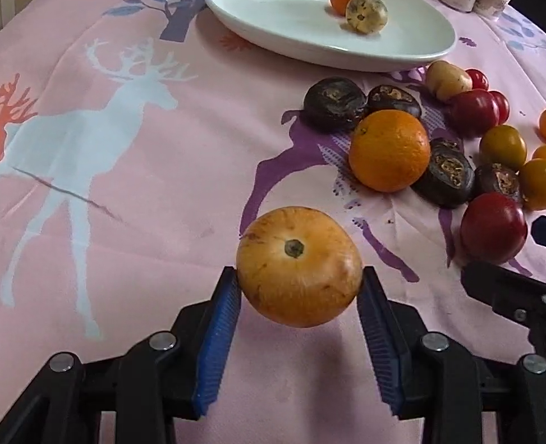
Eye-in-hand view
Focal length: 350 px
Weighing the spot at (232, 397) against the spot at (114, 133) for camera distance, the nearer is the spot at (232, 397).
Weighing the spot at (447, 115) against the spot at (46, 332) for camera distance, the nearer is the spot at (46, 332).
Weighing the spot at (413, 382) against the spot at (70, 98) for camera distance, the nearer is the spot at (413, 382).
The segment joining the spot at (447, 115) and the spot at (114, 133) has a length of 25 cm.
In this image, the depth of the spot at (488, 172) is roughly 19 cm.
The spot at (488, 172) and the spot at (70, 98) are 29 cm apart.
